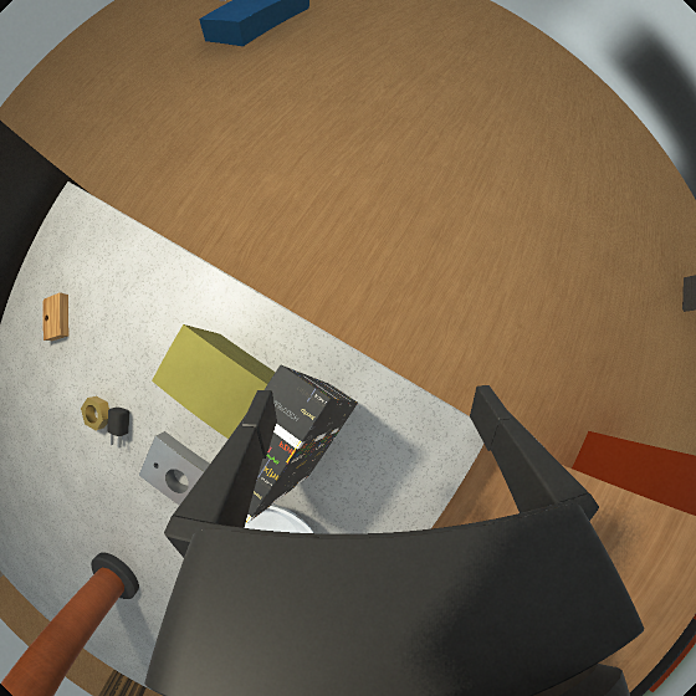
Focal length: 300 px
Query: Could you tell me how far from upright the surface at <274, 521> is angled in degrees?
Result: 89°
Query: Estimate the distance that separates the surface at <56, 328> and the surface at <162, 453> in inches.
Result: 9.6 inches
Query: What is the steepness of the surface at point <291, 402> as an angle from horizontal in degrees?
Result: 17°
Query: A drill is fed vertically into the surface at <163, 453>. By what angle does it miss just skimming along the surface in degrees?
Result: 89°
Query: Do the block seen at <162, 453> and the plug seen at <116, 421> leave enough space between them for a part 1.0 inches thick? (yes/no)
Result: Yes
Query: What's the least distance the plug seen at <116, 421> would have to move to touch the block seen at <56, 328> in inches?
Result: 5.4 inches
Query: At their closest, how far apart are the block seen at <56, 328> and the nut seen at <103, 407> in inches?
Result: 4.0 inches
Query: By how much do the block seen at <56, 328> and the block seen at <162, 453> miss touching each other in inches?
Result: 8.4 inches
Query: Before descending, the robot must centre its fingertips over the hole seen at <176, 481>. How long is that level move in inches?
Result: 9.1 inches
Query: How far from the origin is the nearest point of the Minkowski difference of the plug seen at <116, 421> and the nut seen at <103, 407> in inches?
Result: 0.4 inches
